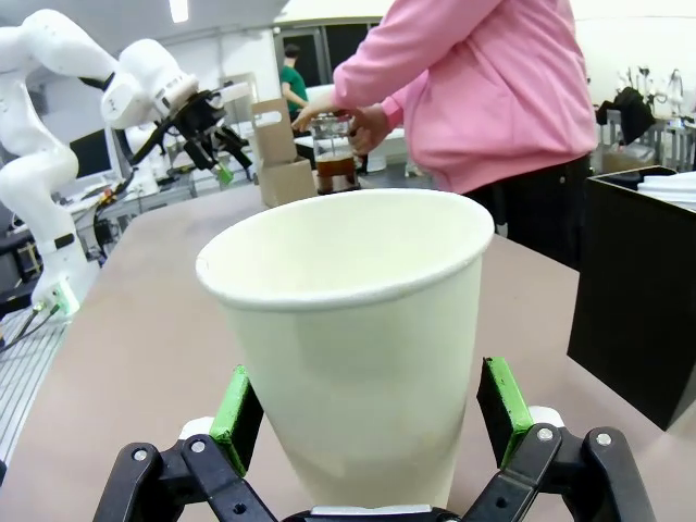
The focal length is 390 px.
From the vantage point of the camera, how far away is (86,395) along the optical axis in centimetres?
30.9

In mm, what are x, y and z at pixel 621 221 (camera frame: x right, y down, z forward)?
(167, -29, 201)

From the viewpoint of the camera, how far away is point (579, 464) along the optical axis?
3.24 inches

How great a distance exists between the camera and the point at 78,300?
2.624ft

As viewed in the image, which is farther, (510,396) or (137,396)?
(137,396)

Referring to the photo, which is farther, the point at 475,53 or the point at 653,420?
the point at 475,53

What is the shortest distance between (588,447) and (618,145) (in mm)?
4874

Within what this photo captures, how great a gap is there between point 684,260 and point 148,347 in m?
0.461

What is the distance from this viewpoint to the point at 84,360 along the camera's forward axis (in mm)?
367

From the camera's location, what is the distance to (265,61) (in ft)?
18.992

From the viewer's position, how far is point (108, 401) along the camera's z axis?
0.983 ft

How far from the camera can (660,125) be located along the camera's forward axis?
125.58 inches

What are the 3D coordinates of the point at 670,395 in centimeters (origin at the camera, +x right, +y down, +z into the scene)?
(20.1, 7.9, 17.8)

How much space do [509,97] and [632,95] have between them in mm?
4104

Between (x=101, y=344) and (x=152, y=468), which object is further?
(x=101, y=344)

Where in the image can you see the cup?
(359,315)

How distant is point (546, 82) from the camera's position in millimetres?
494

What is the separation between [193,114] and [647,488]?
769 mm
